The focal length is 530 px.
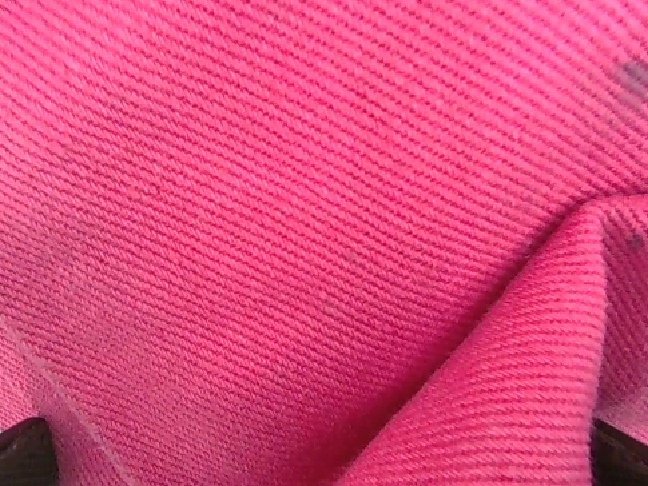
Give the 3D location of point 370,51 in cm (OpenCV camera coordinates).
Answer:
(0.6, -2.5, 7.0)

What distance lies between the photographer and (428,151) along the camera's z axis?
0.075 meters

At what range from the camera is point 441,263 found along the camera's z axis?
81 mm

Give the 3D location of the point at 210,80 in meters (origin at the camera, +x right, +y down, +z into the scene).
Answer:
(-0.015, -0.021, 0.069)

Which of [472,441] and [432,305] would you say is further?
[432,305]

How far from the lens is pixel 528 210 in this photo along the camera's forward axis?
0.080 metres

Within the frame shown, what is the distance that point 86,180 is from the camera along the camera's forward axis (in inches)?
2.76

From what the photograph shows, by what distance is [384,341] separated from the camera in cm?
8.4

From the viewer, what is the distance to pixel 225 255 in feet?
0.250

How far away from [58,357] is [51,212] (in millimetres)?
23

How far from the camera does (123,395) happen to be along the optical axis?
0.265 ft

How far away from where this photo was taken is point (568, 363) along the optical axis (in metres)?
0.068

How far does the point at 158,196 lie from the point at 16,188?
19 millimetres

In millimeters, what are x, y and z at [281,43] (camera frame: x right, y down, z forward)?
(-6, -26, 68)

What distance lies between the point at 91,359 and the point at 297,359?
0.105 feet

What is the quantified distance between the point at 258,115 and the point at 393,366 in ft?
0.147

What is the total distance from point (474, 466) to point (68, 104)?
6.8cm

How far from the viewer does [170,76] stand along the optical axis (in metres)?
0.068
